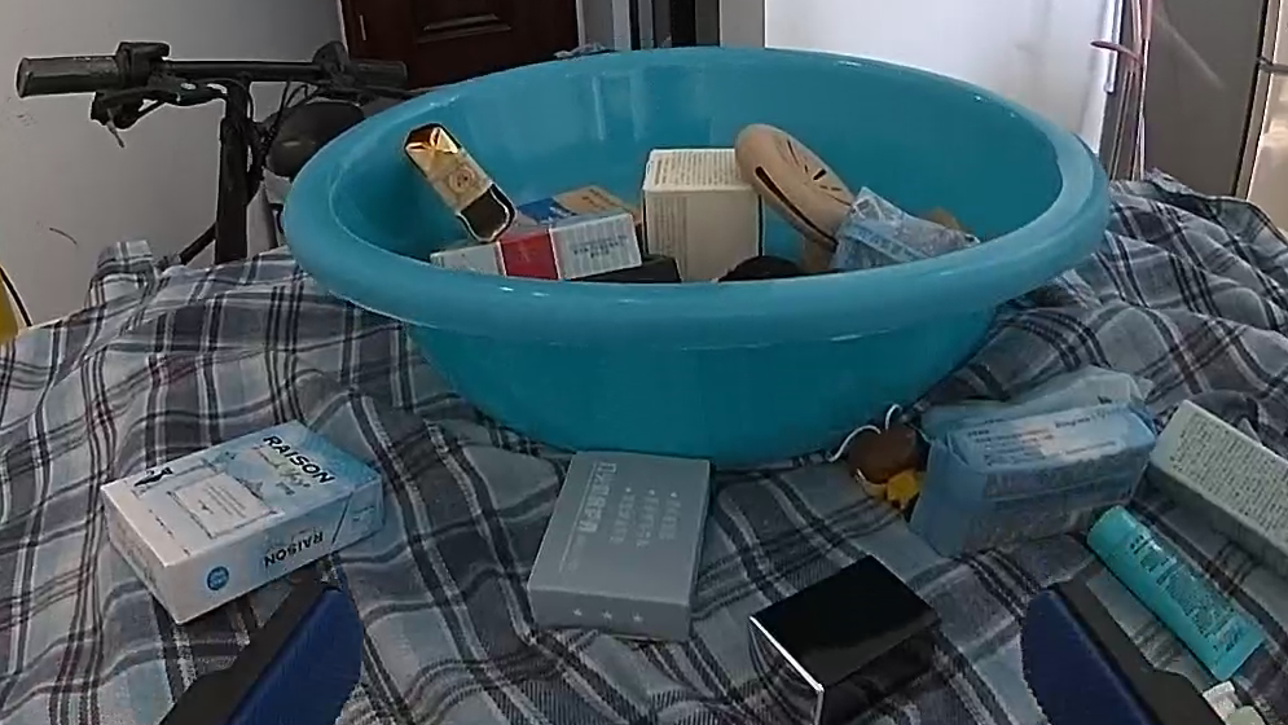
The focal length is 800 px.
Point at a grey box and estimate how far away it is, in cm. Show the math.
Pixel: (619, 544)
Endpoints: (542, 536), (699, 553)
Span in pixels = √((699 − 542)² + (553 − 536)²) = 158 px
Actual span ≈ 4.9 cm
Depth = focal length × actual span ÷ span in pixels = 800 × 4.9 ÷ 158 = 24.8 cm
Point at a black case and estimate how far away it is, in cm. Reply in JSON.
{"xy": [845, 641], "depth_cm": 18.8}
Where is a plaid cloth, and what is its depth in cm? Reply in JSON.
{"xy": [49, 647], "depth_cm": 18.8}
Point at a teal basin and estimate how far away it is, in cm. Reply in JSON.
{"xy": [697, 376], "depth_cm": 23.4}
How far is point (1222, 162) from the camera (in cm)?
145.6
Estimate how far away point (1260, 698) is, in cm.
18.0
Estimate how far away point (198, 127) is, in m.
1.591
